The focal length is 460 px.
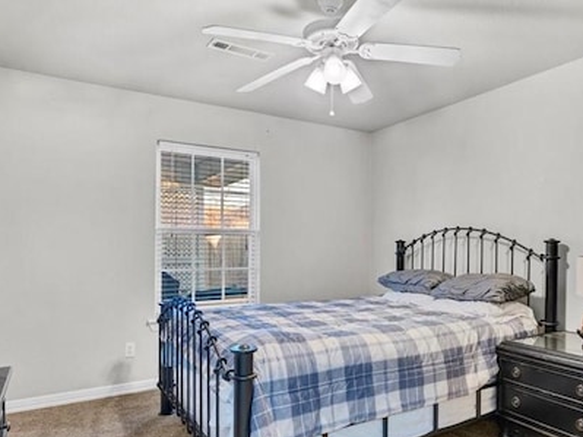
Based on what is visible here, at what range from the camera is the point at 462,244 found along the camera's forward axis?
401 centimetres

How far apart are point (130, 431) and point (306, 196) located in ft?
8.94

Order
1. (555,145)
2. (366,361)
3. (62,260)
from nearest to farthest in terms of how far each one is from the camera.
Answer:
(366,361), (555,145), (62,260)

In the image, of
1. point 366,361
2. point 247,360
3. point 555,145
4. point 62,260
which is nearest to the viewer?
point 247,360

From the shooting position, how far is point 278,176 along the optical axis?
4786mm

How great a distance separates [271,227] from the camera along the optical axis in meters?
4.71

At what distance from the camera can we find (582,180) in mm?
3034

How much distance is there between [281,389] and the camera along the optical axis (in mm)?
2050

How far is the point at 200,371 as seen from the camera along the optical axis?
2.52 meters

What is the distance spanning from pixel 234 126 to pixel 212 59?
1.19 metres

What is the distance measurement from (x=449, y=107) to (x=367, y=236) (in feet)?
5.60

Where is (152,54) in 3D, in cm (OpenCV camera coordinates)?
(-93, -112, 342)

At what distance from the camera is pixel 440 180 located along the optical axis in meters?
4.29

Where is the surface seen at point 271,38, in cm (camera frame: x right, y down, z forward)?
(-8, -85, 231)

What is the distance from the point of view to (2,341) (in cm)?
371

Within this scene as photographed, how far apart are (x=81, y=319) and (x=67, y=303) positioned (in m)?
0.16

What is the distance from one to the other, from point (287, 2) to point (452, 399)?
242 cm

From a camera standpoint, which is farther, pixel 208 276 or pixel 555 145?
pixel 208 276

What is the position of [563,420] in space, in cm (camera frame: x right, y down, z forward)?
(153, 114, 235)

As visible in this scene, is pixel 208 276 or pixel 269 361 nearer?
pixel 269 361

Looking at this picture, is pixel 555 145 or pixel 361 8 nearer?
pixel 361 8

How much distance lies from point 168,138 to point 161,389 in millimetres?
2165

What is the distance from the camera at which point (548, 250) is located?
3.11 metres
